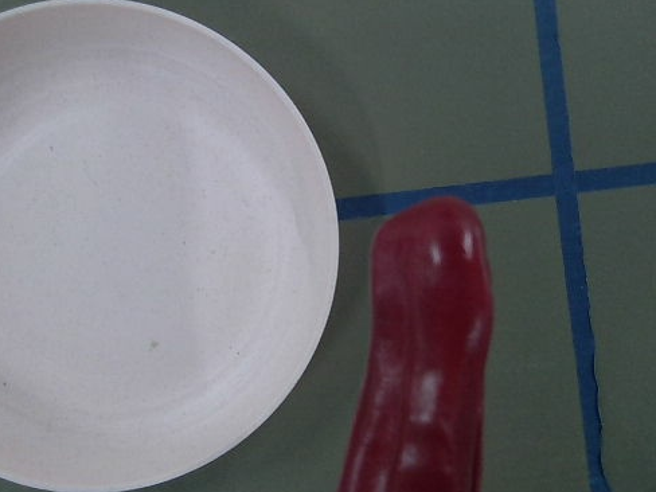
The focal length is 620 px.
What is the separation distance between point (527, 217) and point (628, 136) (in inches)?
2.36

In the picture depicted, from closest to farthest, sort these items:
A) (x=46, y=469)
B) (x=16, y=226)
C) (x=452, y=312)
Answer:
1. (x=452, y=312)
2. (x=46, y=469)
3. (x=16, y=226)

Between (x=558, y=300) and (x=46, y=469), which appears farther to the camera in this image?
(x=558, y=300)

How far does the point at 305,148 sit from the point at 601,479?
0.662ft

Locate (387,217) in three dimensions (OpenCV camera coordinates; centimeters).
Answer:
(2.7, -1.3, 28.4)

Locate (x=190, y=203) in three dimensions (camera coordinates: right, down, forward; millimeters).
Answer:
(-61, -19, 280)

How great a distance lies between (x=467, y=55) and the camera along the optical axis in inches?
11.23

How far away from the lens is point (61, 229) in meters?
0.279

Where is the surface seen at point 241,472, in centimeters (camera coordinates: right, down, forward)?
(-3.9, 10.3, 28.2)

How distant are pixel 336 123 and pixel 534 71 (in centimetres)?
9.4

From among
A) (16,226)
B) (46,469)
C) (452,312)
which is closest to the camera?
(452,312)

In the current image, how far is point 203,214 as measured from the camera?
27.9cm

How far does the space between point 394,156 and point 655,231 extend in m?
0.126

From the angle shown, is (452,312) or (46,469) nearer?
(452,312)

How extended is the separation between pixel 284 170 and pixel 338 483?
0.459ft

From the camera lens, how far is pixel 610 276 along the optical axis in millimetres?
282

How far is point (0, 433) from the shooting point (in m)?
0.264

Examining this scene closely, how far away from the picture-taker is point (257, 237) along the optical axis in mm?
278

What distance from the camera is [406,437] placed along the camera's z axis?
140 millimetres

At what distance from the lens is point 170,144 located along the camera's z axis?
0.920 feet

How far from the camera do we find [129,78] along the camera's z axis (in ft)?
0.912

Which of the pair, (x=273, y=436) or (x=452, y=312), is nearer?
(x=452, y=312)
